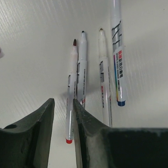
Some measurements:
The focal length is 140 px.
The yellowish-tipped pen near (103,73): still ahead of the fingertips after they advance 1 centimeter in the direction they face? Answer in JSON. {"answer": true}
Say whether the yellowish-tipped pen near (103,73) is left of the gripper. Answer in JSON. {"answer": false}
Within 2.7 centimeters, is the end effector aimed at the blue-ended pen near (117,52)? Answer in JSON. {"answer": false}
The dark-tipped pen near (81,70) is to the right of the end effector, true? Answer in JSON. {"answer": true}
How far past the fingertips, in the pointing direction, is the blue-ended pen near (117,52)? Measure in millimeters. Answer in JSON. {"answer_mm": 43}
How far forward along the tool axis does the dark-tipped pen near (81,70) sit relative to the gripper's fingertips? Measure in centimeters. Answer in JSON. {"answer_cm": 3.3}
